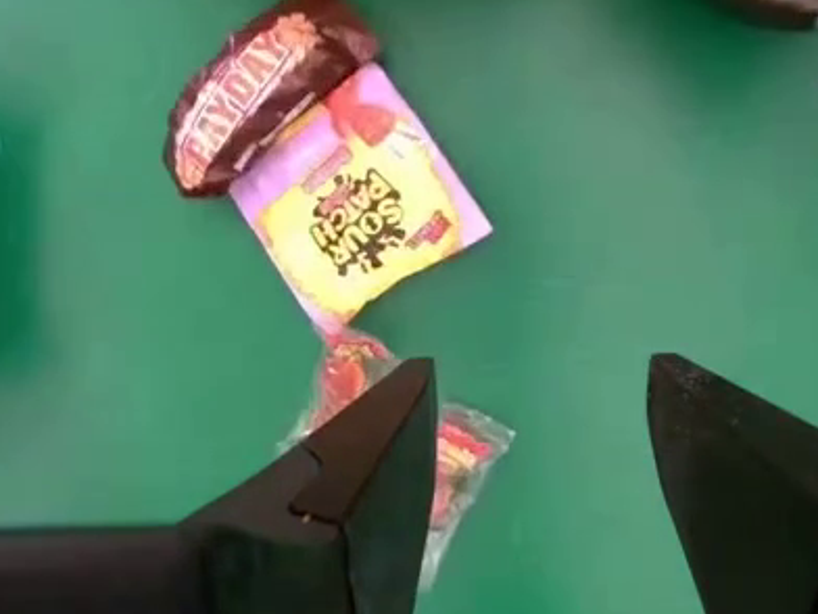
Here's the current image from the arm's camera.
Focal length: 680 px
(1) Could you tell me whether the brown bar near (266,86) would fit into a gap 7.7 cm wide? Return a boolean.
Solution: true
(2) The brown bar near (266,86) — depth? Answer in a sentence.
Solution: Its depth is about 24.8 cm.
(3) What length does the brown bar near (266,86) have? Tell me briefly.
Solution: 9.3 cm end to end.
(4) The brown bar near (266,86) is how far from the yellow pack near (359,211)? Tell me briefly.
Solution: 5.7 cm
